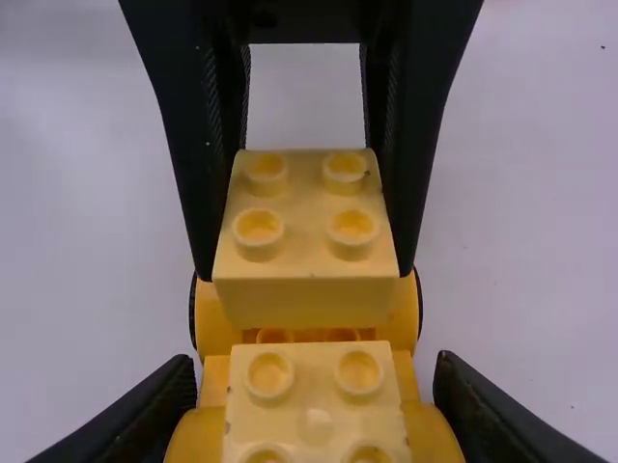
Query: i need the depth for the spot at pixel [229, 386]
Result: 2.7 inches.
Query: What's the distance between the spot at pixel [345, 434] and the spot at pixel [567, 24]?
Result: 14.6 inches.
Query: From the camera, how far is the spot at pixel [345, 434]?
Result: 2.5 inches.
Query: At what distance from the camera does the spot at pixel [584, 320] appear?
Result: 4.9 inches.
Query: Which one is less deep in the scene, the spot at pixel [556, 65] or the spot at pixel [419, 369]?
Result: The spot at pixel [419, 369].
